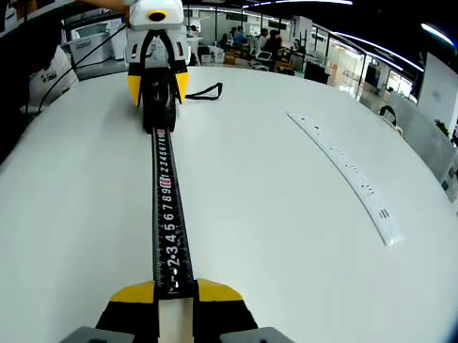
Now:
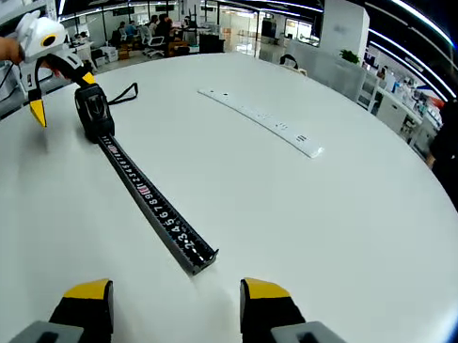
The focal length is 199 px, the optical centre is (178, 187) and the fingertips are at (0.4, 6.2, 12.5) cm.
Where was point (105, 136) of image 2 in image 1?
[162, 129]
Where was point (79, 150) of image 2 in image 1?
[131, 135]
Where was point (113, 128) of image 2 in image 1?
[172, 122]
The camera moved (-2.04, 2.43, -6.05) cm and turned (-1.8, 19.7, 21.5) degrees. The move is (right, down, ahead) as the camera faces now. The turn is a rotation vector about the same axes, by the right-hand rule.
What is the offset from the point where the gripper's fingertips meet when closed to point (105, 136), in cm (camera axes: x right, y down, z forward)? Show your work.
Same point in image 1: (162, 129)
Lens distortion: too large to triangulate
Depth by eye ~ 29.0 cm
Right of the camera ~ -11.4 cm
Down from the camera ~ -8.0 cm
Offset = (right, down, depth) - fingertips = (-11.4, -8.0, 29.0) - (0.4, 6.2, 12.5) = (-11.8, -14.2, 16.5) cm
Between the fingers? no
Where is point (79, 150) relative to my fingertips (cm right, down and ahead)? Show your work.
Same point in image 1: (131, 135)
Lens distortion: too large to triangulate
Depth by eye ~ 28.4 cm
Right of the camera ~ -15.7 cm
Down from the camera ~ -5.9 cm
Offset = (right, down, depth) - fingertips = (-15.7, -5.9, 28.4) - (0.4, 6.2, 12.5) = (-16.1, -12.1, 15.9) cm
Between the fingers? no
